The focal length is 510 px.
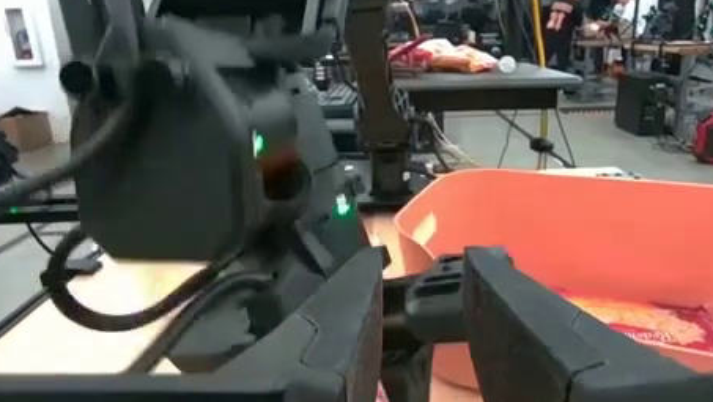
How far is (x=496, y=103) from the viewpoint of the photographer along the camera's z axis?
1.01m

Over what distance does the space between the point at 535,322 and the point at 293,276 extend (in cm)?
16.7

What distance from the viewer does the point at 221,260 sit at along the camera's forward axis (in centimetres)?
17.5

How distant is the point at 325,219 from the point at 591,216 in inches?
12.18

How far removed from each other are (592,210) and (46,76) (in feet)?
16.82

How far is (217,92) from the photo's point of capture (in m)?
0.17

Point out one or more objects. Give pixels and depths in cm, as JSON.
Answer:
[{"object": "orange basket", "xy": [635, 286], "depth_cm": 44.8}]

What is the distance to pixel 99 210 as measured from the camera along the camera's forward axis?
177 mm

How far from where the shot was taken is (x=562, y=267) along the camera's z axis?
473mm

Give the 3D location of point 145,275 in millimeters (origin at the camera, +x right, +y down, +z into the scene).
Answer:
(-238, 83, 590)

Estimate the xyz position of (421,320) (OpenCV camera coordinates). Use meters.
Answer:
(0.027, 0.049, 0.213)

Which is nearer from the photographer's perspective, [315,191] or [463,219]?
[315,191]

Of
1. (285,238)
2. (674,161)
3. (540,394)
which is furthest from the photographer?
(674,161)

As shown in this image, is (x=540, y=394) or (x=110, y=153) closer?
(x=540, y=394)

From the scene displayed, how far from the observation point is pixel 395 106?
0.64 metres

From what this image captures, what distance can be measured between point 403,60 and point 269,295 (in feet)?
3.15

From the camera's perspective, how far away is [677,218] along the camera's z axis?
16.60 inches

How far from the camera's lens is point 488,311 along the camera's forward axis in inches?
3.44
